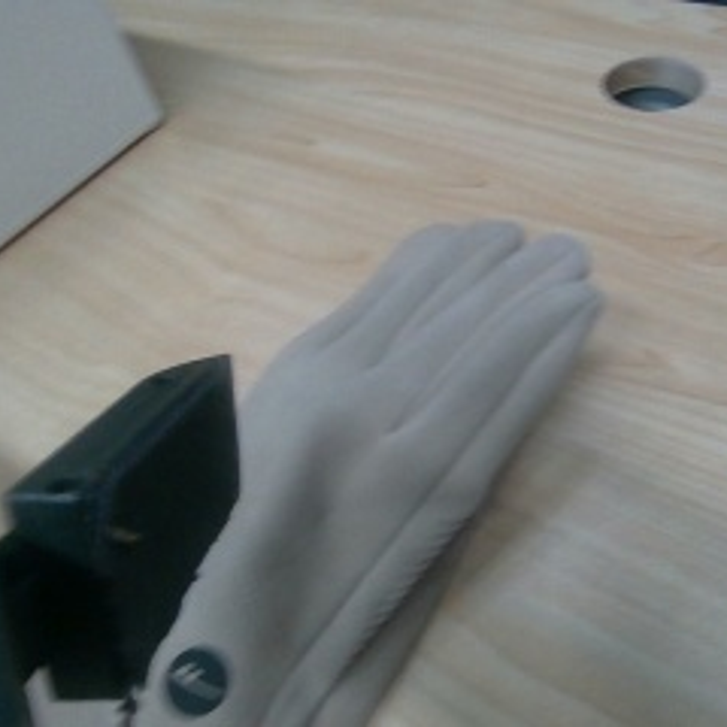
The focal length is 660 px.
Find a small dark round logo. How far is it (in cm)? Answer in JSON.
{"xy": [195, 673], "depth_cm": 16.5}
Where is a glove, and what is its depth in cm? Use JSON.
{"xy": [392, 407], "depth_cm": 19.6}
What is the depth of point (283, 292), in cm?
27.6
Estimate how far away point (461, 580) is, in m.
0.194
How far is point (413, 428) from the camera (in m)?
0.191
